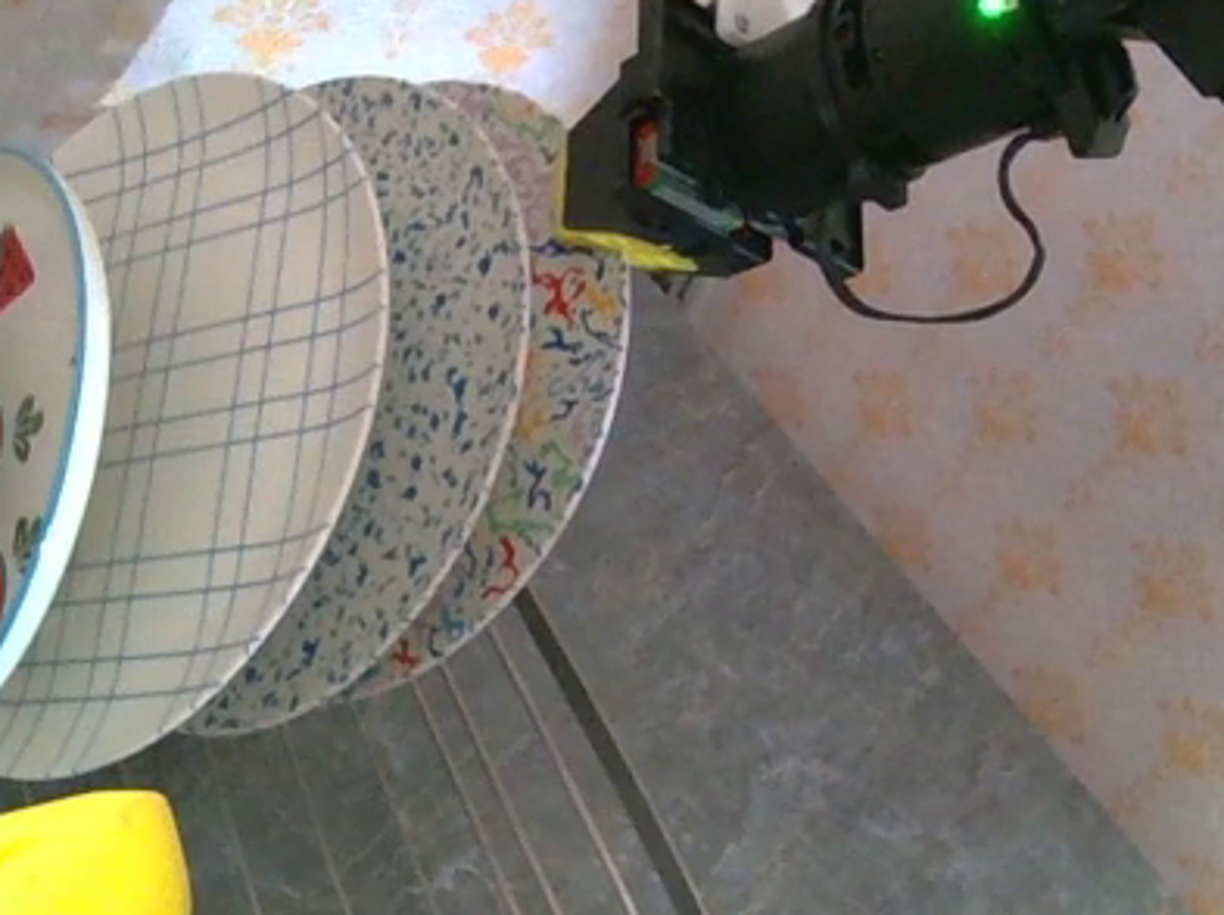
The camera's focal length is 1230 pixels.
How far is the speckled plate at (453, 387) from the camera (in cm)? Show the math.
Actual size ≈ 21.2 cm
Opposite edges: (331, 694), (443, 104)
Apparent size = sqrt((443 - 331)^2 + (694 - 104)^2) = 601 px
Depth = focal length * actual size / apparent size = 1230 * 21.2 / 601 = 43.4 cm
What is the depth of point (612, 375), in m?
0.414
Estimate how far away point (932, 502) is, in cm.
81.0
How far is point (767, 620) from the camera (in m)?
0.672
